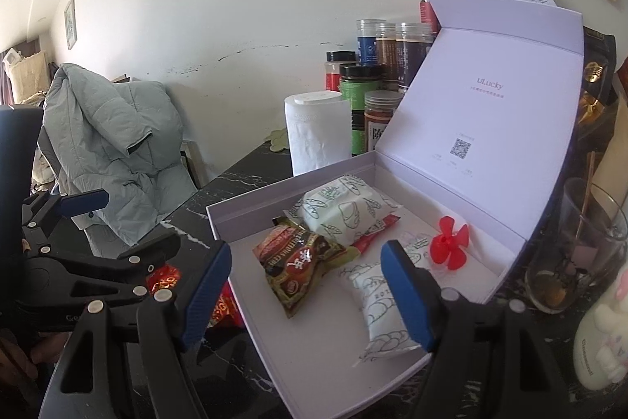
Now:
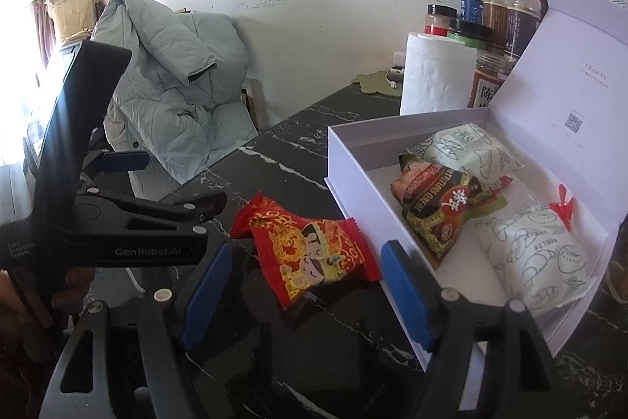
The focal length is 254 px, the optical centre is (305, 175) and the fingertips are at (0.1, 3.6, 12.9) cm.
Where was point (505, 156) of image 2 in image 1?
[373, 204]
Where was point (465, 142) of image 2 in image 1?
[330, 198]
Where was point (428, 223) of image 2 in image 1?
[278, 281]
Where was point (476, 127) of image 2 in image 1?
[346, 180]
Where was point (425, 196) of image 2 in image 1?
[274, 259]
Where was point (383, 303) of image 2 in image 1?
[251, 344]
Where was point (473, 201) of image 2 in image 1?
[323, 256]
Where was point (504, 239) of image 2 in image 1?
[357, 287]
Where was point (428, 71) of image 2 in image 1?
[303, 133]
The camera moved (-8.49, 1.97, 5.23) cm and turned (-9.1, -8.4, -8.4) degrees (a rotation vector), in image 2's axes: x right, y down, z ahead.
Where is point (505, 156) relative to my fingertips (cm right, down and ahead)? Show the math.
Match in image 1: (373, 204)
Lens distortion: too large to triangulate
Depth by eye ≈ 18.1 cm
Right of the camera ≈ 18.5 cm
Down from the camera ≈ -1.8 cm
From the fingertips = (right, down, depth) − fingertips = (18.5, -1.8, 18.1) − (0.1, 3.6, 12.9) = (18.4, -5.4, 5.2) cm
Between the fingers? no
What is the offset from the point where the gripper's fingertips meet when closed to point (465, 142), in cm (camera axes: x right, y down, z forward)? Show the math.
Match in image 1: (330, 198)
Lens distortion: too large to triangulate
Depth by eye ≈ 19.8 cm
Right of the camera ≈ 14.6 cm
Down from the camera ≈ -3.1 cm
From the fingertips = (right, down, depth) − fingertips = (14.6, -3.1, 19.8) − (0.1, 3.6, 12.9) = (14.5, -6.7, 6.9) cm
Between the fingers? no
